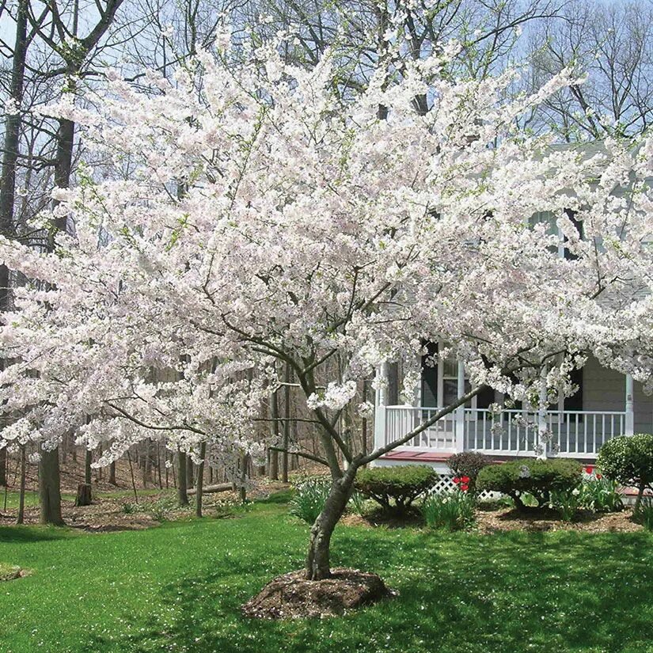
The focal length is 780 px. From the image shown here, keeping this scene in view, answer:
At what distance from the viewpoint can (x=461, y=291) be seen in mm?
6242

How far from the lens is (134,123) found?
670cm

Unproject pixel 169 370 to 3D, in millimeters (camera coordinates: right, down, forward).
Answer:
(-4942, 1398, 24688)

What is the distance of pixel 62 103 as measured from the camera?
264 inches

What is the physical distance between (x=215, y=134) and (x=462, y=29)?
9132mm

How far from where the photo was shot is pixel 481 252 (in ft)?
20.0

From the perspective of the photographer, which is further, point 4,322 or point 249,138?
point 4,322

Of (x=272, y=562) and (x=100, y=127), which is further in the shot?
(x=272, y=562)

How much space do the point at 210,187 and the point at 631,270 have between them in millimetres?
3668

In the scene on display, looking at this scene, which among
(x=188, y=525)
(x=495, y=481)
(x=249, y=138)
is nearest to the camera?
(x=249, y=138)

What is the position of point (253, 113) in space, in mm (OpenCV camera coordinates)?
(-638, -1865, 6859)

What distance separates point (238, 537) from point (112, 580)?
2.51 metres

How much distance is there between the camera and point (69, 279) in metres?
6.54

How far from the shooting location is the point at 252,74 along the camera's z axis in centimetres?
707

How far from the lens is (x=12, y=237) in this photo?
40.8ft

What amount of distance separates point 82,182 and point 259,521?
7876mm

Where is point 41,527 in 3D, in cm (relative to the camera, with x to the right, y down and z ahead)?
(-517, 365, 1420)

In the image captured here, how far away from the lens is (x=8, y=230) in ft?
44.0

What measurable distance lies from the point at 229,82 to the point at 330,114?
0.93 metres

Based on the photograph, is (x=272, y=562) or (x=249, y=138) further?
(x=272, y=562)

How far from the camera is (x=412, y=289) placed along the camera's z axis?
628 centimetres

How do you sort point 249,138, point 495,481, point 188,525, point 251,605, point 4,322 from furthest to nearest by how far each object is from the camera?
point 188,525
point 495,481
point 4,322
point 251,605
point 249,138

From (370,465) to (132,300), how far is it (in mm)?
9481
